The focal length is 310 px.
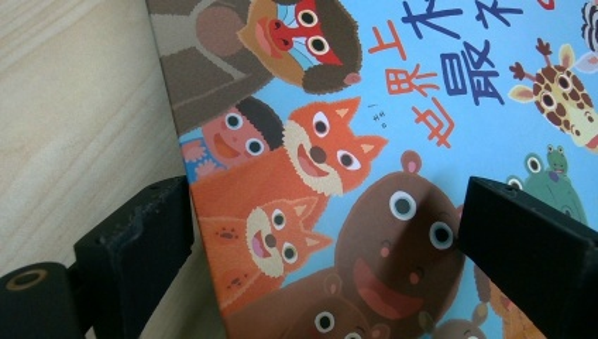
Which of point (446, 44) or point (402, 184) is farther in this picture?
point (446, 44)

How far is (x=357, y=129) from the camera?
0.09 m

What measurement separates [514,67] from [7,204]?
0.20 meters

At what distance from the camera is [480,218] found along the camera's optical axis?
8.1 cm

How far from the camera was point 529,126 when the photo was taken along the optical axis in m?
0.11

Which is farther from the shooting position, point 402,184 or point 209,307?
point 209,307

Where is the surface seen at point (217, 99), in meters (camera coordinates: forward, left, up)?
(0.081, 0.022, 0.019)

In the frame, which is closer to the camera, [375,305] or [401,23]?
[375,305]

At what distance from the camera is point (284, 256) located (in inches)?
3.07

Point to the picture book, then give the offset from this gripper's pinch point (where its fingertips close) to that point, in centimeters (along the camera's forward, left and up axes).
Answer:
[394, 141], offset (-2.3, -1.9, 1.6)

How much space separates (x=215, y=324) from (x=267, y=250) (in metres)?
0.05

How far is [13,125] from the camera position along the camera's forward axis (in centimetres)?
10.8

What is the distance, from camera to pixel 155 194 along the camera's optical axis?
0.07 meters

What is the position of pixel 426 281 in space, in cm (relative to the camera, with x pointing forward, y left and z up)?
(8.6, -3.6, -3.1)

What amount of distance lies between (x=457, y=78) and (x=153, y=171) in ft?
0.38

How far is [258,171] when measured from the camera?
8.0 cm

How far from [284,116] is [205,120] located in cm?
2.1

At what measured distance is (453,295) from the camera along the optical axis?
0.09 metres
